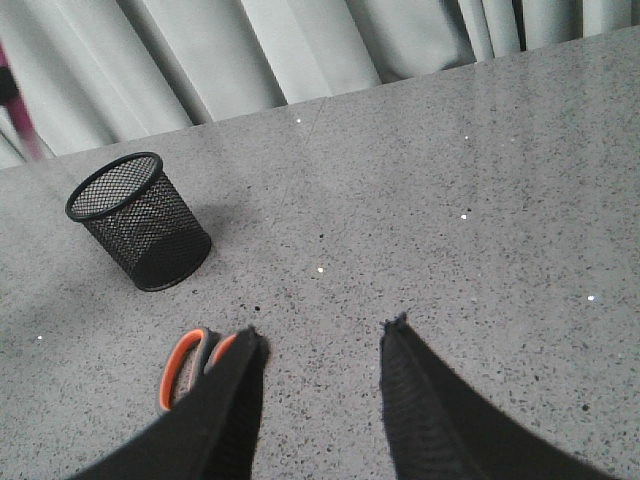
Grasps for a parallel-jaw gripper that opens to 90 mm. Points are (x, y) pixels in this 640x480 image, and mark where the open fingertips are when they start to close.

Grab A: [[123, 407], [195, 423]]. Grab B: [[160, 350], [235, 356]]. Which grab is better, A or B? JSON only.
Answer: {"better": "B", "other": "misses"}

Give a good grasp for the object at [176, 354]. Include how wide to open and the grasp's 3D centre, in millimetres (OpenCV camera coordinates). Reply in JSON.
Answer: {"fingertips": [[164, 361], [214, 371]], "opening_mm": 49, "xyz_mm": [-100, 100, 361]}

